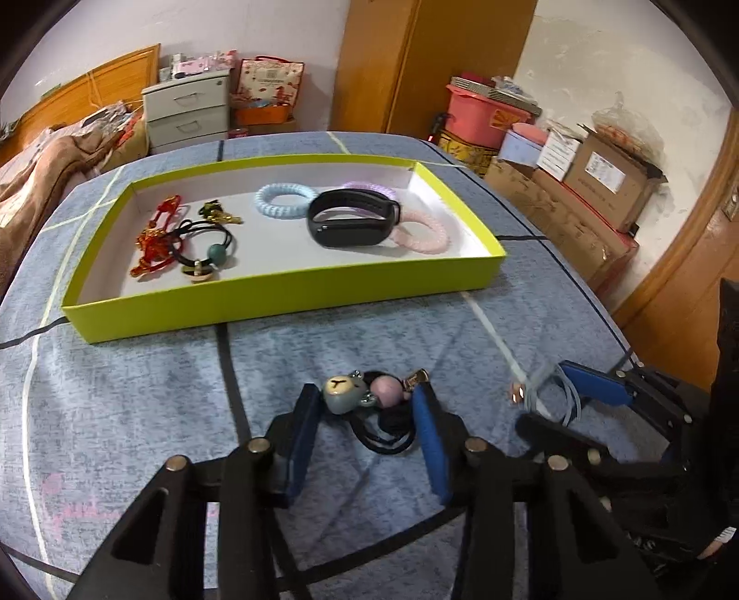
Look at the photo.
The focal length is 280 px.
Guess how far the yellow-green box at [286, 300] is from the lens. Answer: Around 13.9 centimeters.
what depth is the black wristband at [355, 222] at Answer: Around 17.4 centimeters.
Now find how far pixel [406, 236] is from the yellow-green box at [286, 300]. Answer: Around 11.4 centimeters.
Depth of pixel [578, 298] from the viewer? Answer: Around 21.8 centimeters.
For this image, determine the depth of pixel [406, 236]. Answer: Around 21.1 centimeters.
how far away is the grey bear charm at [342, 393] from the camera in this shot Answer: Around 11.6 centimeters.
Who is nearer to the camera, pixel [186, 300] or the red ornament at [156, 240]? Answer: Pixel [186, 300].
